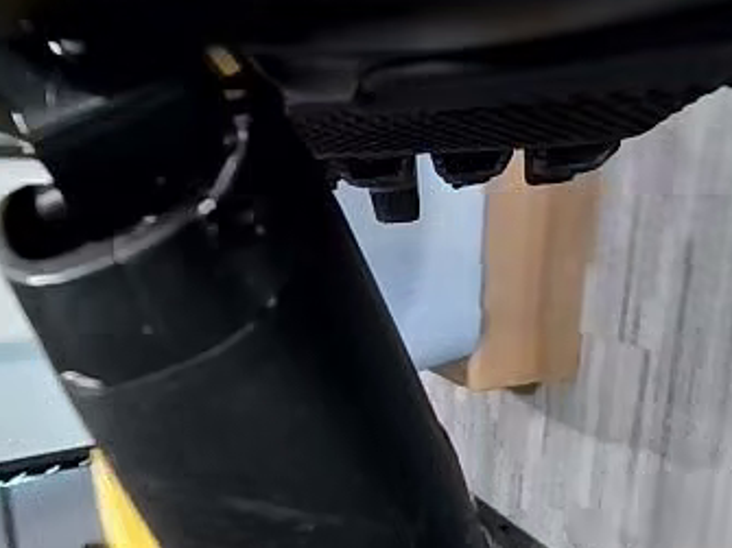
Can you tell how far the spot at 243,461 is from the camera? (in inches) Roughly 2.8 inches
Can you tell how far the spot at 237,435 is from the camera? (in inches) Roughly 2.7 inches
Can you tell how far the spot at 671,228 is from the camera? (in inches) Roughly 34.1 inches
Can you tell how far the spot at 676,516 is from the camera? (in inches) Roughly 34.9 inches
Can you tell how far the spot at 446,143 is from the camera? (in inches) Roughly 3.4 inches
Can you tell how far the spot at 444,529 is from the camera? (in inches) Roughly 3.3 inches
